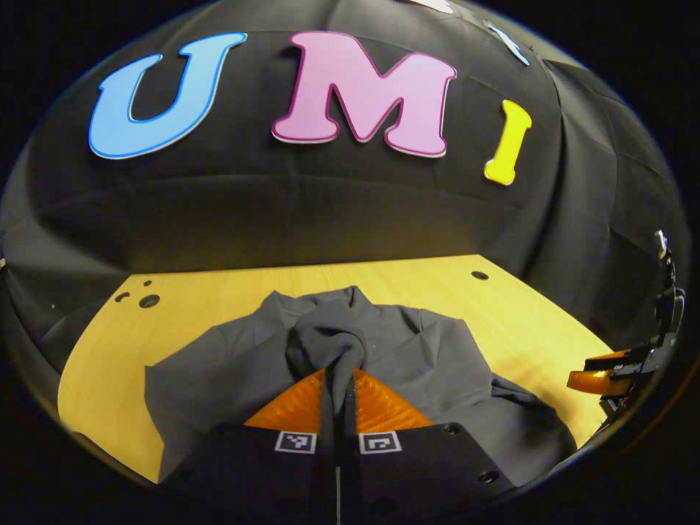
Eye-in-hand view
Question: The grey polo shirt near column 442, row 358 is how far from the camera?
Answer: 11.2 inches

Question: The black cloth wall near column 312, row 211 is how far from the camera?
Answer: 18.0 inches

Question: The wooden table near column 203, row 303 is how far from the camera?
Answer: 15.1 inches

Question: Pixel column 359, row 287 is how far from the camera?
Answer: 19.1 inches

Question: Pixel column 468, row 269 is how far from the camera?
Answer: 24.2 inches

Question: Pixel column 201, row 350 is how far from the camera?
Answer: 10.1 inches

